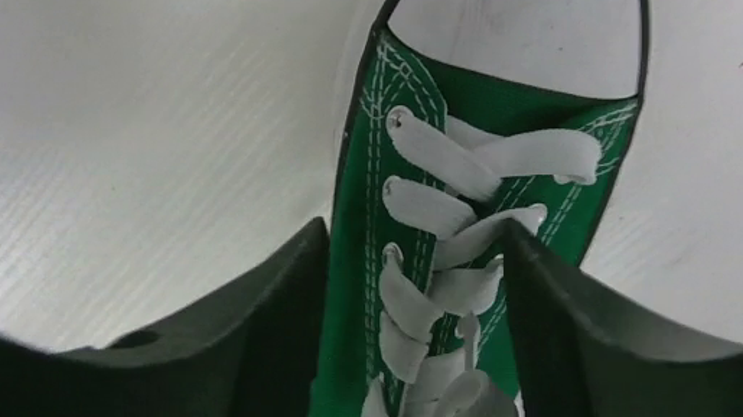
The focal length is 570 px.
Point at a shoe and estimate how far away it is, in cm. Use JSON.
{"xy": [548, 94], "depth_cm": 14.8}
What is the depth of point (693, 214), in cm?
20.1
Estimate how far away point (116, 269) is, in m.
0.20
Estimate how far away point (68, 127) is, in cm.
18.6
